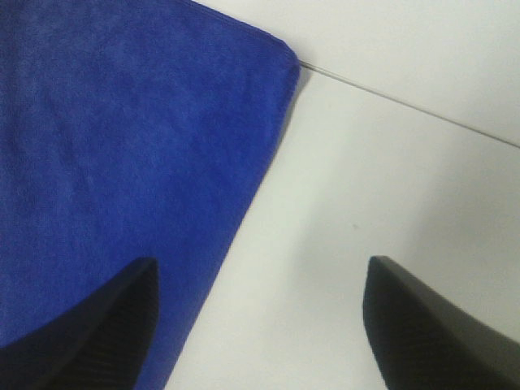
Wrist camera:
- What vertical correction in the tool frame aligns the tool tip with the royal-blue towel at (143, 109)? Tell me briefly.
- 0.8 inches up.
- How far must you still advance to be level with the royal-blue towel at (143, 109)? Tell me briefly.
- Approx. 6.8 inches.
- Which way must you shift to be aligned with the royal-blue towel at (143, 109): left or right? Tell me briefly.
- Left.
